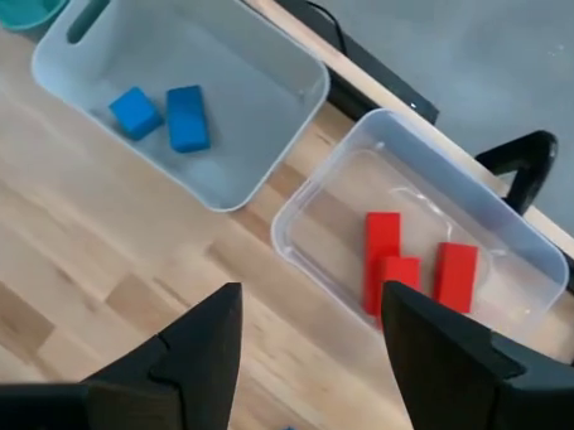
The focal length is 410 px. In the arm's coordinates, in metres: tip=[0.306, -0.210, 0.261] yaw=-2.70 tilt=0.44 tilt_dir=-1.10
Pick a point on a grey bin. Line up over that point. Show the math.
Grey bin: at (283, 76)
Going straight down, the gripper lands at: (296, 271)
Offset right in the picture ≈ -0.012 m
Offset up in the picture ≈ 0.174 m
Picture right, in the arm's axes = (cos(yaw), sin(yaw)) = (cos(-2.70), sin(-2.70)) = (-0.904, -0.427)
Picture up, in the arm's axes = (-sin(yaw), cos(yaw)) = (0.427, -0.904)
Move = offset right * picture right + offset up * picture up = -0.012 * (-0.904, -0.427) + 0.174 * (0.427, -0.904) = (0.085, -0.152) m
New position = tip + move = (0.306, -0.210) + (0.085, -0.152) = (0.391, -0.362) m
Distance to move = sqrt(0.085^2 + (-0.152)^2) = 0.174 m
Lined up to begin with (within 0.02 m)? 0.174 >= 0.02, so no
